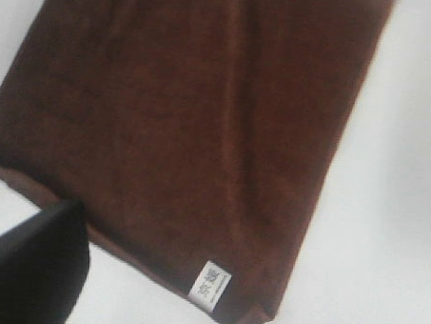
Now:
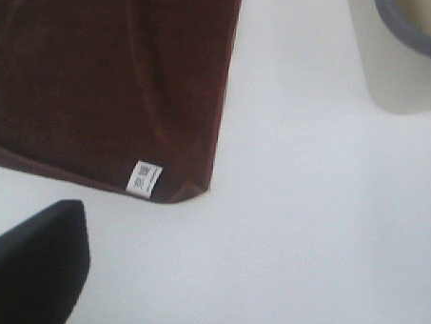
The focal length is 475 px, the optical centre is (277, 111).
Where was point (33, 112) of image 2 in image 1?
[108, 167]
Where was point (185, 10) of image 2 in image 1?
[296, 89]
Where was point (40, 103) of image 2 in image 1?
[117, 158]
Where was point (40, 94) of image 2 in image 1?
[118, 148]
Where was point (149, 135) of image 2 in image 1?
[225, 233]
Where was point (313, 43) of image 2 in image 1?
out of view
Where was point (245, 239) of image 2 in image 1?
out of view
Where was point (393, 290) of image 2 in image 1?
out of view
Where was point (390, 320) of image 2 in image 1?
out of view
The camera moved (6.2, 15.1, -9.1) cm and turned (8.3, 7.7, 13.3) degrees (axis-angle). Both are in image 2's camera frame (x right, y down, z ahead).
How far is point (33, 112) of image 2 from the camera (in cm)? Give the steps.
In image 1: (108, 167)
Lens distortion: small
Corrected for the turn = (108, 167) rotated by (-8.3, -7.7, -13.3) degrees = (53, 293)
Parallax in y = 293 - 112 = 181 px
Pixels from centre = 293 - 111 = 182 px
Depth = (focal length * move down - pixels from centre * move ahead) / parallax = (475 * 15.1 - 182 * (-9.1)) / 181 = (7172.5 - (-1656.2)) / 181 = 8828.7 / 181 = 48.8 cm
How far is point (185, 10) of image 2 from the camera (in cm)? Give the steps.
In image 1: (296, 89)
Lens distortion: small
Corrected for the turn = (296, 89) rotated by (-8.3, -7.7, -13.3) degrees = (235, 161)
Parallax in y = 161 - 10 = 151 px
Pixels from centre = 161 - 111 = 50 px
Depth = (focal length * move down - pixels from centre * move ahead) / parallax = (475 * 15.1 - 50 * (-9.1)) / 151 = (7172.5 - (-455)) / 151 = 7627.5 / 151 = 50.5 cm
